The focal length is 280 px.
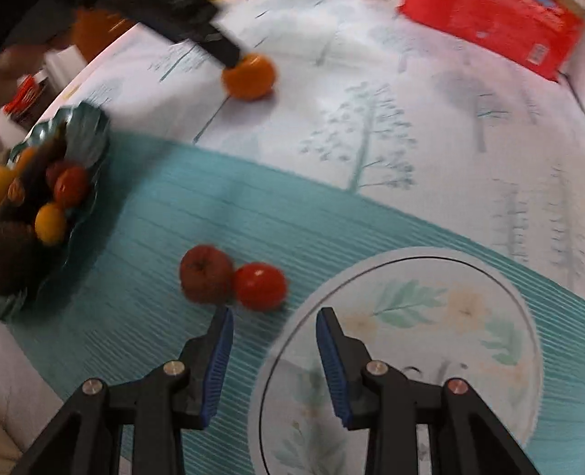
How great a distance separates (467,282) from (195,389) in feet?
0.534

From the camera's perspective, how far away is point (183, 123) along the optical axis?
213 millimetres

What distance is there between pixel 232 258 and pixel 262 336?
5.0 cm

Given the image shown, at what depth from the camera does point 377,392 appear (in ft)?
0.225

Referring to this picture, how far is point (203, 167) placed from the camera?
0.193 metres

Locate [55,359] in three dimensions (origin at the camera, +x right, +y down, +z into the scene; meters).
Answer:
(-0.179, 0.094, 0.140)

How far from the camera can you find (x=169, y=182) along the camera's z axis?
19.0cm

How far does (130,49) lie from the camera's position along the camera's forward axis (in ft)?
0.978

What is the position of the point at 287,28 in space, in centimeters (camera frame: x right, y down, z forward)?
(-0.2, -25.6, 27.2)

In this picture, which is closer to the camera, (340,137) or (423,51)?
(340,137)

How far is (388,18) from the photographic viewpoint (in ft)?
0.927

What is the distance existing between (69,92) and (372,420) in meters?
0.498

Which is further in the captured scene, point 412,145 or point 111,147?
point 111,147

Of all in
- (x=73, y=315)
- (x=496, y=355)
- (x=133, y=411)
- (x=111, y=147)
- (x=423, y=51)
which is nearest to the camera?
(x=133, y=411)

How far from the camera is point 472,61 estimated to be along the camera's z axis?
244 millimetres

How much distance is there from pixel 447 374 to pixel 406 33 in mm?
370

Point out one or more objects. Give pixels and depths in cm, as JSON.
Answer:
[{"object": "tomato", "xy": [260, 287], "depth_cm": 13.5}, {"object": "orange", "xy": [250, 76], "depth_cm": 19.2}, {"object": "bowl", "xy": [90, 129], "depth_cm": 20.2}, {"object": "darker red fruit", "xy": [205, 274], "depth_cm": 13.6}]

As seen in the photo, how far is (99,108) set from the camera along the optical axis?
7.76 inches
